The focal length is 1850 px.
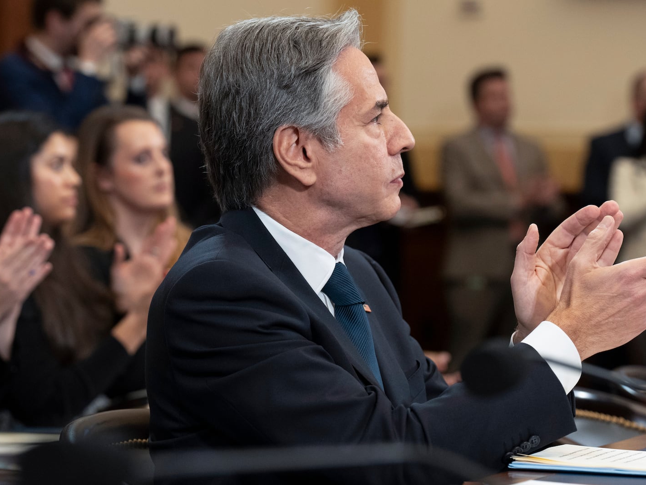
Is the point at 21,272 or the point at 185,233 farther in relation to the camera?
the point at 185,233

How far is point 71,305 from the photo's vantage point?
515 centimetres

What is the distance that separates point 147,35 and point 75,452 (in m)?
9.17

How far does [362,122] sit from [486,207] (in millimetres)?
6724

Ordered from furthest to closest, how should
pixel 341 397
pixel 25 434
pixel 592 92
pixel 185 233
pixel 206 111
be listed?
pixel 592 92 > pixel 185 233 > pixel 25 434 > pixel 206 111 > pixel 341 397

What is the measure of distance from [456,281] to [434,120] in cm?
256

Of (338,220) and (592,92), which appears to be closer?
(338,220)

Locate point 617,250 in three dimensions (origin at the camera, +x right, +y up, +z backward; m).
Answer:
(0.43, -0.01, -2.71)

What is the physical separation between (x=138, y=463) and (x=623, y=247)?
22.9 feet

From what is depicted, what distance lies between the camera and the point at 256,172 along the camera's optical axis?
9.52 feet

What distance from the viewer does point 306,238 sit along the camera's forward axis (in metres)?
2.93

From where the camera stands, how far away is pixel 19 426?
484 centimetres

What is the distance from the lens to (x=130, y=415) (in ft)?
9.93

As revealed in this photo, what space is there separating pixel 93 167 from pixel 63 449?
4.79 meters

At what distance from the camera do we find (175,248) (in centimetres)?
576

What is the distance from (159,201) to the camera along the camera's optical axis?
6080 millimetres

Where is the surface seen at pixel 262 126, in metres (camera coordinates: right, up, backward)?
(-0.09, 0.18, -2.83)

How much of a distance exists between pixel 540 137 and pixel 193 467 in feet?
33.6

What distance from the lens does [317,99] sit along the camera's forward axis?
9.15 ft

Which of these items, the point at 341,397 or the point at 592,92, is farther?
the point at 592,92

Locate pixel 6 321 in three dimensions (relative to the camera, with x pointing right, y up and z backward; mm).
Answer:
(-822, -204, -4804)

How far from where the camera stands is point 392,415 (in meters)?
2.43

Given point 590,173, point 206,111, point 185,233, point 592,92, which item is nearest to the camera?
point 206,111
